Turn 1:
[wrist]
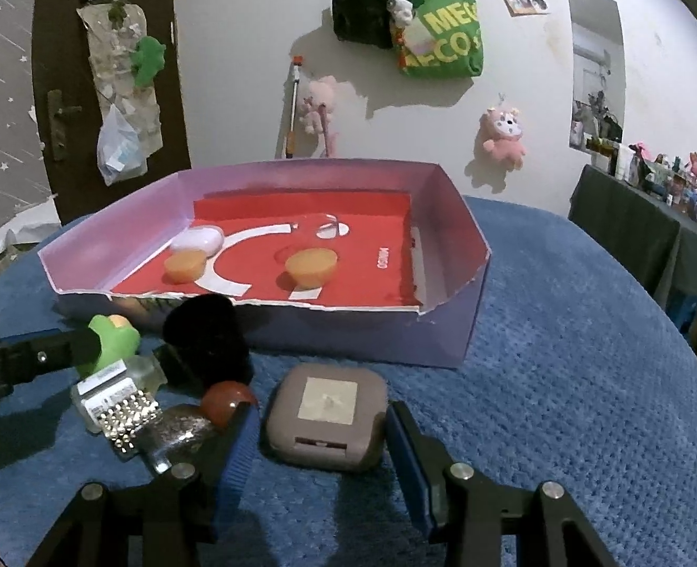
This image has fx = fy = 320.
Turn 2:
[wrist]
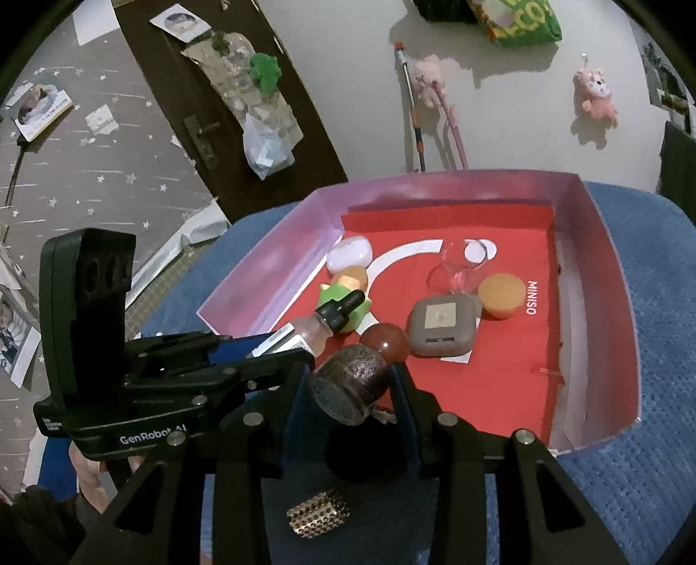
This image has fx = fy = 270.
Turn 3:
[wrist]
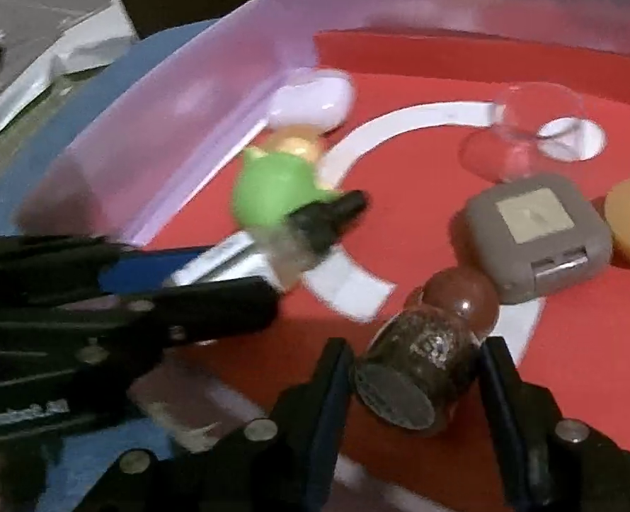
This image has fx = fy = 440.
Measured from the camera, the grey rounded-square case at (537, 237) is 130 millimetres away.
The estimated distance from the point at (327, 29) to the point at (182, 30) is 352 millimetres.
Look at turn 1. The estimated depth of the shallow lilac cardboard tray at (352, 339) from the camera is 159 millimetres.
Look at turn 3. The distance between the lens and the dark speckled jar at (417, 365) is 100 millimetres.
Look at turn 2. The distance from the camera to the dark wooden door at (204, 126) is 772 millimetres.
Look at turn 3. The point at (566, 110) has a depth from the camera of 183 millimetres.
